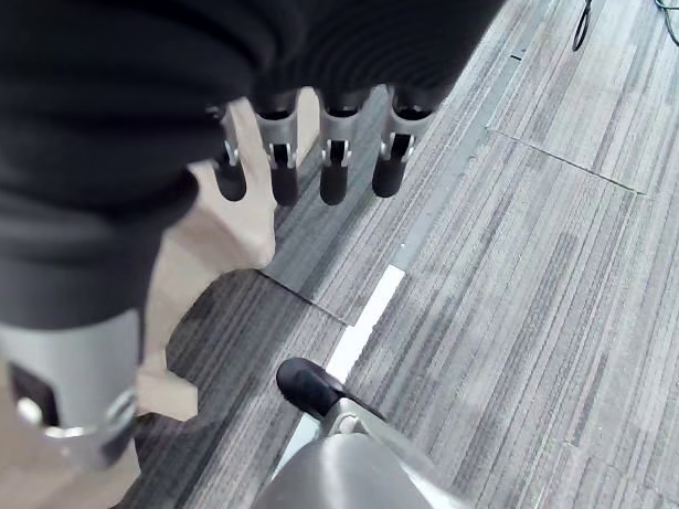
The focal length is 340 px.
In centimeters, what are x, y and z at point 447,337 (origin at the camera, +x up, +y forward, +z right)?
(-14.3, 59.2, 18.5)

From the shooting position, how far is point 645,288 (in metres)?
0.63

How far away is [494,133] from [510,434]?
0.56 meters

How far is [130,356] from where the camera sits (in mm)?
66

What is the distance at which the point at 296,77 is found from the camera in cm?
7.7

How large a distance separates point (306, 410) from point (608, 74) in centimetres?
92.8

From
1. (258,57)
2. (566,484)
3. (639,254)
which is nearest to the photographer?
(258,57)

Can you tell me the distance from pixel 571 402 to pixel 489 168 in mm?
437

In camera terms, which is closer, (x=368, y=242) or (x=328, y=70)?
(x=328, y=70)

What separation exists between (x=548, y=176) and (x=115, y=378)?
789 mm

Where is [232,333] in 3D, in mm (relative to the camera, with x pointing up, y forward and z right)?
(-137, 583, -184)

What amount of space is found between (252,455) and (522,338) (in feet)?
1.60

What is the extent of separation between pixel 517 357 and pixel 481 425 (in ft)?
0.42

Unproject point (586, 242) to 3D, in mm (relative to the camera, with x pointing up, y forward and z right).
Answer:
(21, 651, 452)

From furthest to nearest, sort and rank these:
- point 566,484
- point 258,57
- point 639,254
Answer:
1. point 639,254
2. point 566,484
3. point 258,57

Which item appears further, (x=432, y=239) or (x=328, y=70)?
(x=432, y=239)

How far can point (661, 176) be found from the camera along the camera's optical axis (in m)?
0.70

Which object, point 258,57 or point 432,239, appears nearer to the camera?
point 258,57

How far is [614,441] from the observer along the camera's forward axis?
547 mm

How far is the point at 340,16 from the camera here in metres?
0.06

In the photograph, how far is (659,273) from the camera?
0.64 meters

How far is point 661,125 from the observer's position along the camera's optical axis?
743 mm

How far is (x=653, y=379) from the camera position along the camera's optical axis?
0.58m
